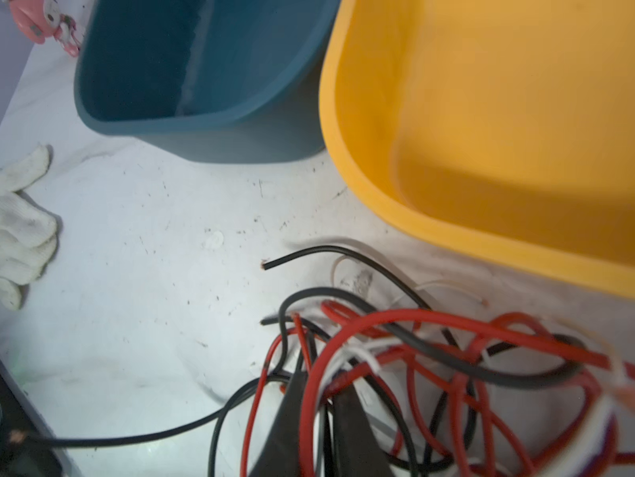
Of the white glove at (7, 235) and the point at (343, 33), the camera is farther from the white glove at (7, 235).
Seen from the camera, the point at (133, 437) lies at a depth of 0.177 m.
In terms of distance to the camera, between the point at (128, 69) and the point at (566, 394) the larger belongs to the point at (128, 69).
Between the point at (128, 69) and the white glove at (7, 235), the distance is 0.217 m.
Between the point at (526, 200) and the point at (158, 399), the one lying at greater depth is the point at (158, 399).
The point at (343, 33) and the point at (526, 200) are 0.099 m apart.
